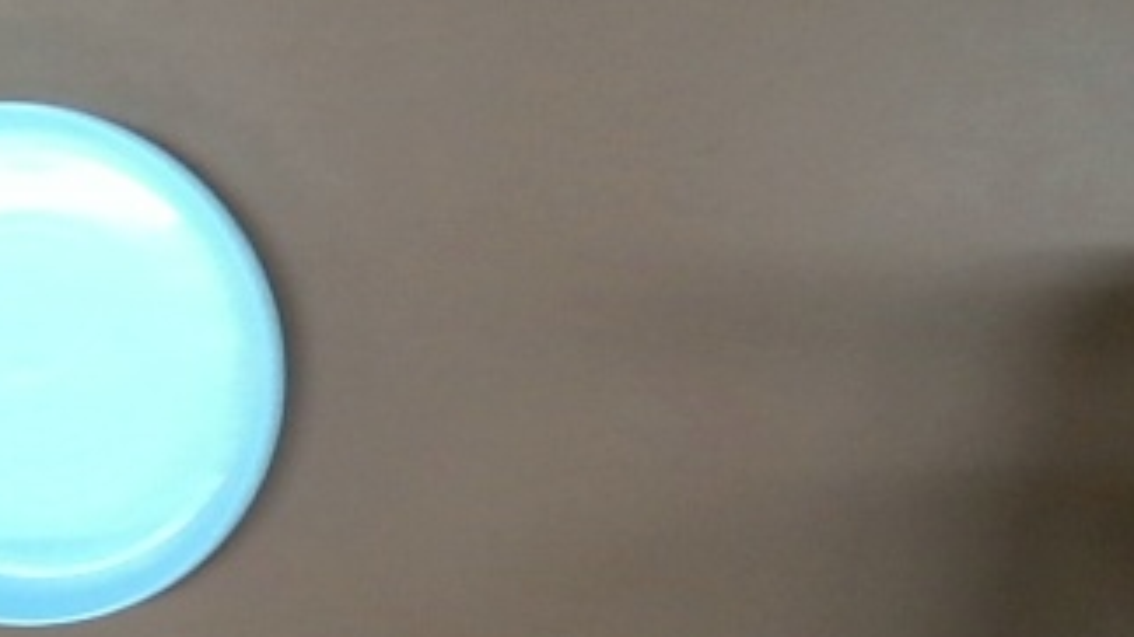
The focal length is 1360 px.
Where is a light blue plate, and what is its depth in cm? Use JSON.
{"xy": [19, 358], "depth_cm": 49.3}
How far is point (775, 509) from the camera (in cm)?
51.9
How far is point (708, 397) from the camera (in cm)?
51.0
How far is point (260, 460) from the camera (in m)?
0.492
